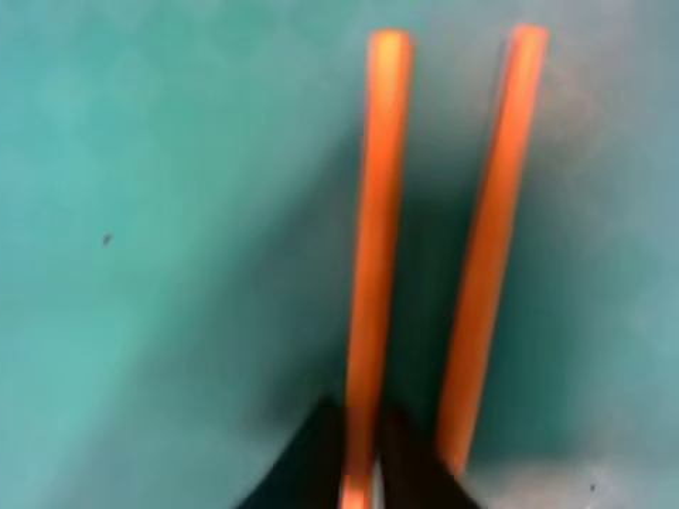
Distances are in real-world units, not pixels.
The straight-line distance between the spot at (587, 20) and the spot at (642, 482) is 4 in.
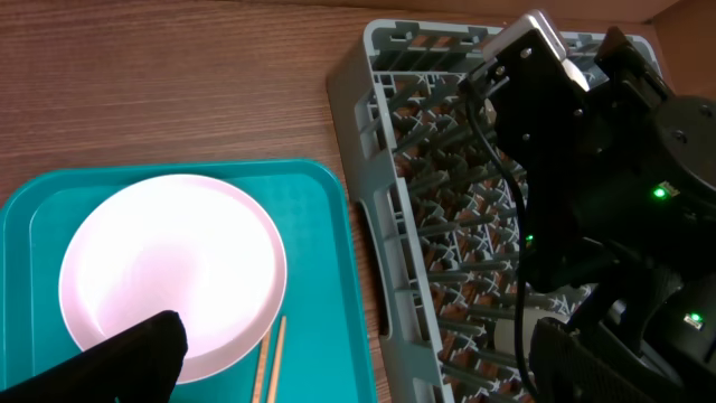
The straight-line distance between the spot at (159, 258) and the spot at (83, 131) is 5 in.
